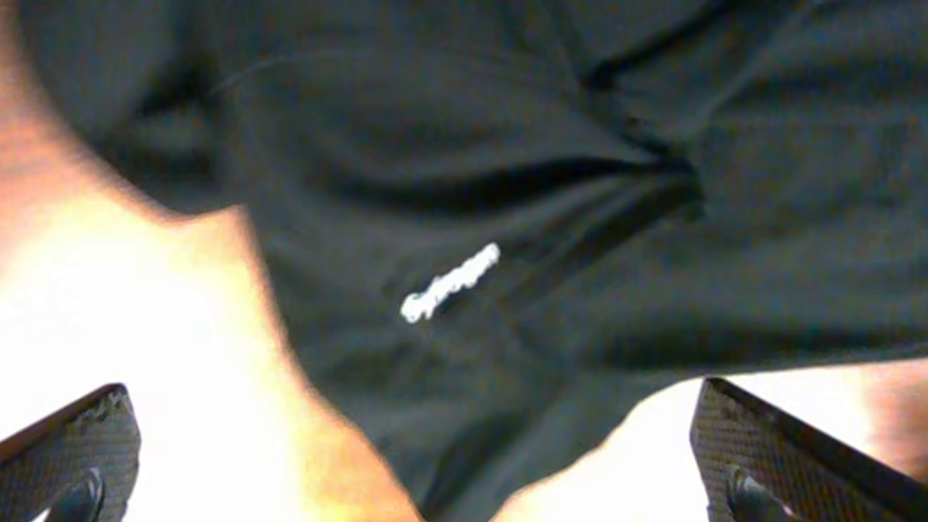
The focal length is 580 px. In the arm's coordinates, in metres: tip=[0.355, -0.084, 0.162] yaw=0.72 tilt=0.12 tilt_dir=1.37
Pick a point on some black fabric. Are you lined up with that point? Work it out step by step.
Black fabric: pixel (639, 85)
Where the gripper would land: (383, 154)
Gap right in the picture: about 0.109 m
Gap up in the picture: about 0.026 m
Picture right, in the arm's axes = (cos(yaw), sin(yaw)) = (cos(0.72), sin(0.72)) = (0.752, 0.659)
Picture up, in the arm's axes = (-sin(yaw), cos(yaw)) = (-0.659, 0.752)
Move = gap right * picture right + gap up * picture up = 0.109 * (0.752, 0.659) + 0.026 * (-0.659, 0.752) = (0.065, 0.091) m
New position = tip + move = (0.355, -0.084) + (0.065, 0.091) = (0.420, 0.007) m
Length of the move = sqrt(0.065^2 + 0.091^2) = 0.112 m
Lined up (within 0.02 m)? 0.112 >= 0.02, so no
